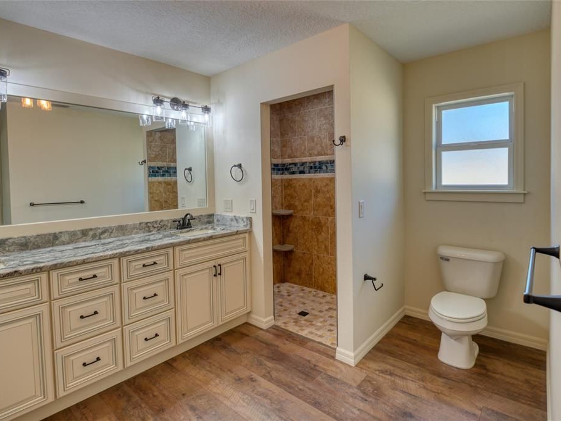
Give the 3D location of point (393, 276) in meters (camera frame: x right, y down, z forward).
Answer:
(1.03, 0.60, 2.82)

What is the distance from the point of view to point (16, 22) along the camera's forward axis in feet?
6.79

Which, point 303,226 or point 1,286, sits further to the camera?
point 303,226

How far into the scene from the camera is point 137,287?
7.09 ft

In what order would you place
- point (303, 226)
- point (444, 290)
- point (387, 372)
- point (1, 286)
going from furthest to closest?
1. point (303, 226)
2. point (444, 290)
3. point (387, 372)
4. point (1, 286)

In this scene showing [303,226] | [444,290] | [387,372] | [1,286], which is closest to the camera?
[1,286]

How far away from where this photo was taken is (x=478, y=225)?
8.37ft

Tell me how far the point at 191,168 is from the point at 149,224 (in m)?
0.67

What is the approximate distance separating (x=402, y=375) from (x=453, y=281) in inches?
35.7

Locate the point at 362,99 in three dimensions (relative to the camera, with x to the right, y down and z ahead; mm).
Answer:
(601, -812, 2268)

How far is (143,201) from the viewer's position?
2.75 meters

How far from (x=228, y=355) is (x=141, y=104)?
2171mm

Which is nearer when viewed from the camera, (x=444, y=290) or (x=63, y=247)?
(x=63, y=247)

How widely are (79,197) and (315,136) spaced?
2.44 meters

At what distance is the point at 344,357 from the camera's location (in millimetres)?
2288

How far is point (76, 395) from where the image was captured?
1.97 metres

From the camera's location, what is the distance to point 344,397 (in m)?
1.92

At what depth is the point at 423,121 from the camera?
279 centimetres

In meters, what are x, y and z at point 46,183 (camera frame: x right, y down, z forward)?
(-1.65, -0.19, 2.27)

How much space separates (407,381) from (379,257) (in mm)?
904

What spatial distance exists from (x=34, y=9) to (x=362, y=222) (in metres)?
2.50

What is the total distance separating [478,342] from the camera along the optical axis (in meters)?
2.48

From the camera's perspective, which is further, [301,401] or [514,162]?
[514,162]
